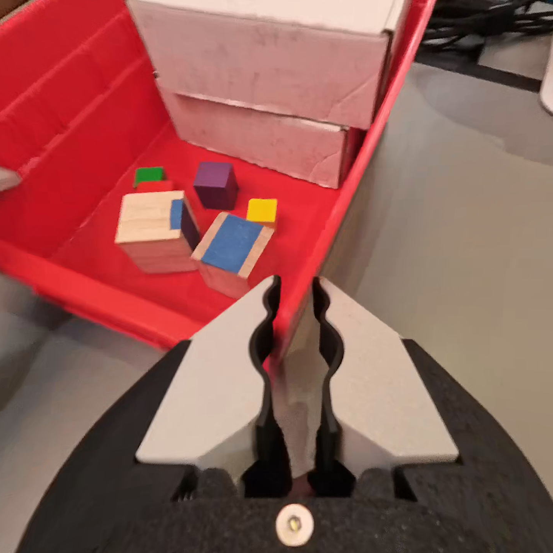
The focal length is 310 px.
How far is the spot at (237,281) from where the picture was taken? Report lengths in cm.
19.0 centimeters

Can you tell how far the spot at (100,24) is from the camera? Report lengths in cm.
24.2 centimeters

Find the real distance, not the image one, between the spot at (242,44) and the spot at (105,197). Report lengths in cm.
15.6 centimeters

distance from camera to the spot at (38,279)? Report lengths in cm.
17.0 centimeters

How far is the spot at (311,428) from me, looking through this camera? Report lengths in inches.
6.9 inches

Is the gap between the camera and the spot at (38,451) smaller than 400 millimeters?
yes

